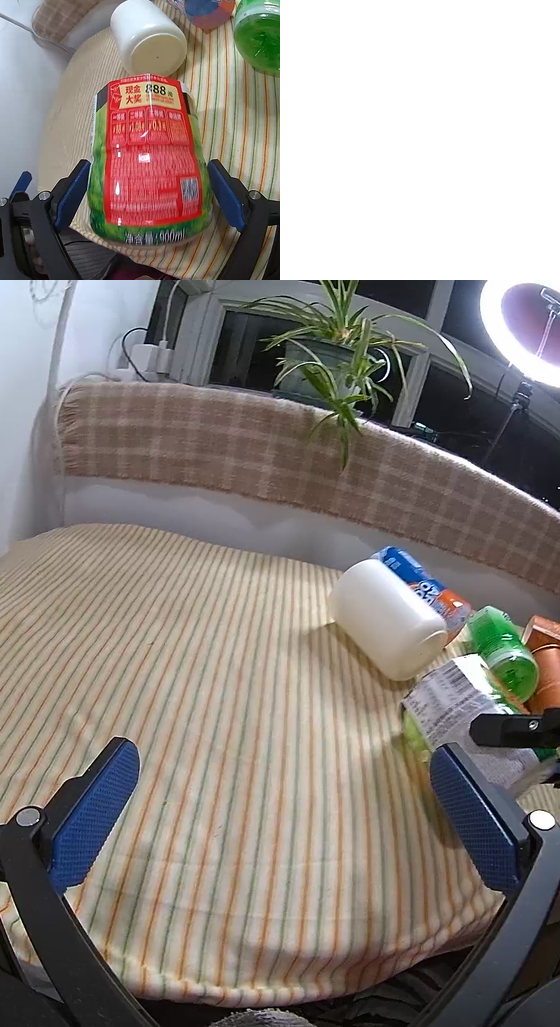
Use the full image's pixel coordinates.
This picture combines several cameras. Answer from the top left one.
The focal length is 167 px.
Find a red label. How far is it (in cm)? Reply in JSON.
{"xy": [149, 163], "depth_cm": 7.8}
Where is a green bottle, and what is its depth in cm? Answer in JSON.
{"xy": [271, 25], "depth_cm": 6.2}
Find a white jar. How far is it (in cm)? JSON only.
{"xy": [149, 36], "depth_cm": 11.5}
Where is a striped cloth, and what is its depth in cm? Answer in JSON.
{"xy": [260, 141], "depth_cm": 10.1}
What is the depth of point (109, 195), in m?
0.075
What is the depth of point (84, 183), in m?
0.094
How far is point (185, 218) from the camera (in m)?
0.070
